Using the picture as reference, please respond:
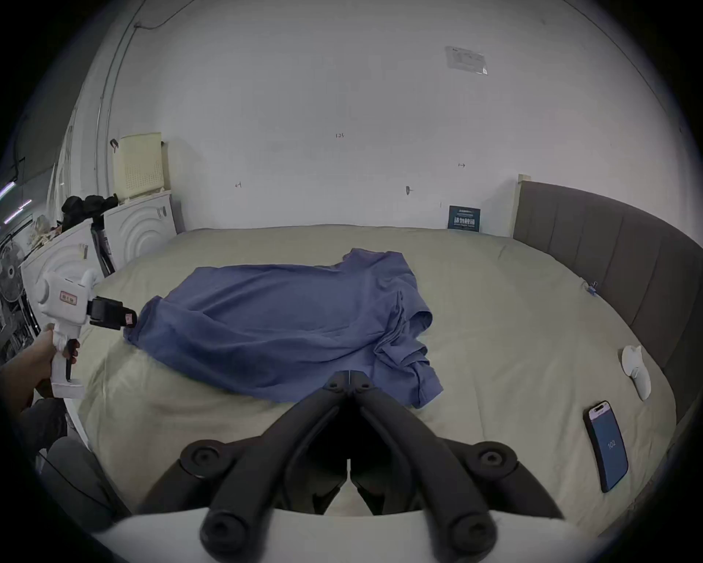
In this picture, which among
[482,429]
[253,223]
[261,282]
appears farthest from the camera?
[253,223]

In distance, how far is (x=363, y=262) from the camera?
51.1 cm

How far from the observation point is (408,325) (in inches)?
12.33

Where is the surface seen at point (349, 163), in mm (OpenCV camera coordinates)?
(-12, -590, 934)

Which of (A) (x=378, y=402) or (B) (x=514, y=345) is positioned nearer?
(A) (x=378, y=402)

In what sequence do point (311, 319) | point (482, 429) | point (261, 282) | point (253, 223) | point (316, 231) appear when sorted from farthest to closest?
point (253, 223)
point (316, 231)
point (261, 282)
point (311, 319)
point (482, 429)

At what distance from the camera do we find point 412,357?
23.7 centimetres

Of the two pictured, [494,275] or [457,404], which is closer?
[457,404]

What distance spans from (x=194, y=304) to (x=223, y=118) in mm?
1251

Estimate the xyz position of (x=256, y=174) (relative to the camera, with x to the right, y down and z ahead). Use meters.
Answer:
(-0.545, -0.617, 1.019)

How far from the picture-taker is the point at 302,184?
101.4 centimetres

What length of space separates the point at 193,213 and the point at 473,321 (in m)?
1.74

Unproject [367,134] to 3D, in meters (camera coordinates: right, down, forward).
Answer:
(0.079, -0.718, 0.852)

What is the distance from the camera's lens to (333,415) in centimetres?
7.2

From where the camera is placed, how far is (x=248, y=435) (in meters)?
0.17

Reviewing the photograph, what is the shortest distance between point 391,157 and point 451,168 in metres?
0.30

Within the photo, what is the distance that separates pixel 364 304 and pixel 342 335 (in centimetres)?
8.7

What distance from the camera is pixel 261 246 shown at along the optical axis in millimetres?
736

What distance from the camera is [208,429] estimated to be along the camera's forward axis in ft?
0.54

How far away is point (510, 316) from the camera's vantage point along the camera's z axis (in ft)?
1.06

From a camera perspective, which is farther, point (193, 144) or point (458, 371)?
point (193, 144)

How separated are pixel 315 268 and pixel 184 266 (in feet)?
1.68

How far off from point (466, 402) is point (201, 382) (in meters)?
0.35
